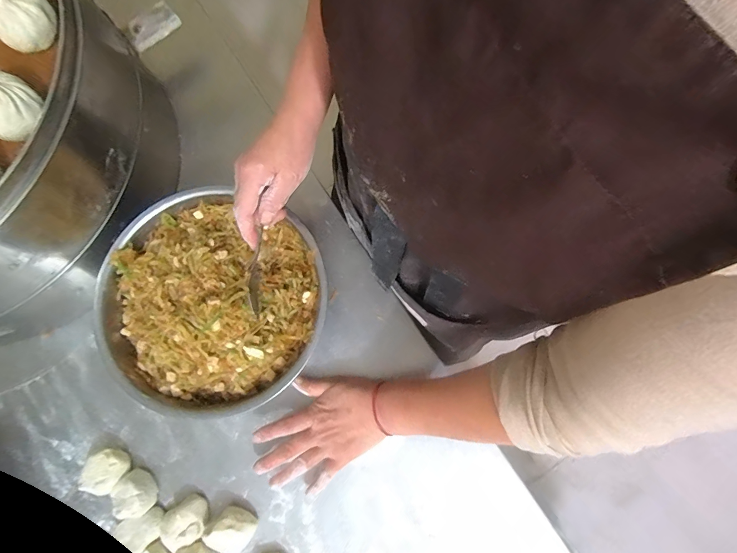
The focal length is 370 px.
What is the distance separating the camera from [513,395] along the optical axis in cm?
30.2

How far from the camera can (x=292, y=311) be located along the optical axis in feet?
1.447

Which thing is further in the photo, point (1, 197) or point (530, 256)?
point (1, 197)

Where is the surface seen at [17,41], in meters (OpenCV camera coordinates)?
(-0.355, -0.238, 0.378)

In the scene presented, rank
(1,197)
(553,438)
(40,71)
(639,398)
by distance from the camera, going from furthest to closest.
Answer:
(40,71) → (1,197) → (553,438) → (639,398)

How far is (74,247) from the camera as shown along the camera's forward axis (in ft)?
1.352

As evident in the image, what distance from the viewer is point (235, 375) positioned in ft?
1.354

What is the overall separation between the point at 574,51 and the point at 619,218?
60 millimetres

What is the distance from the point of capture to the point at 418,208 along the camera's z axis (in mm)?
211

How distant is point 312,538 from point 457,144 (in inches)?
18.60

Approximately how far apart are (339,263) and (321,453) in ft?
0.782

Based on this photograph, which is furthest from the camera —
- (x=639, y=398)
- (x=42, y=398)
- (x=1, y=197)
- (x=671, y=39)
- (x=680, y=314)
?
(x=42, y=398)

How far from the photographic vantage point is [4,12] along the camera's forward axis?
0.362 m

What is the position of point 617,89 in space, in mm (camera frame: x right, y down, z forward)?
(78, -59, 117)

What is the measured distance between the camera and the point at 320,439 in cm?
43.5

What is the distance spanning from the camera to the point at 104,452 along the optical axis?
1.474ft

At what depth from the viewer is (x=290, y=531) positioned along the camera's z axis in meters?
0.441

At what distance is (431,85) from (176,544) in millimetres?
528

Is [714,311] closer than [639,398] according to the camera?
Yes

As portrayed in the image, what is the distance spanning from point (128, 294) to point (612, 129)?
49.4cm

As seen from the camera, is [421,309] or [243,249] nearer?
[421,309]

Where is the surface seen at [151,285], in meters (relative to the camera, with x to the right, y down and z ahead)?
(-0.253, 0.010, 0.435)

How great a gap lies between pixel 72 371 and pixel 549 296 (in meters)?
0.568
